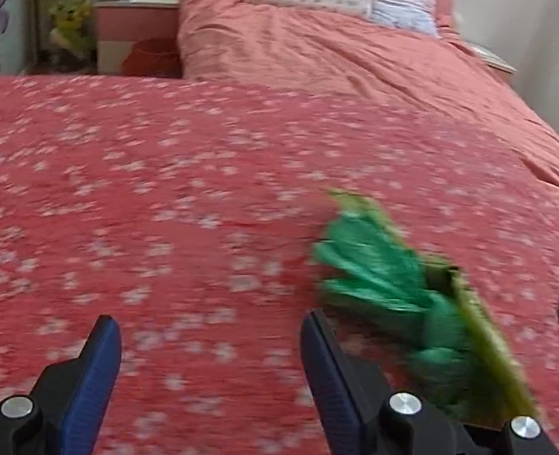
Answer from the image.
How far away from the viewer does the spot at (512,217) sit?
0.350 m.

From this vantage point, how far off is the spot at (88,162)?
0.277 m.

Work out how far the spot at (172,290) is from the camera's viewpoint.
0.213 m.

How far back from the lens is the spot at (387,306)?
0.210 m.

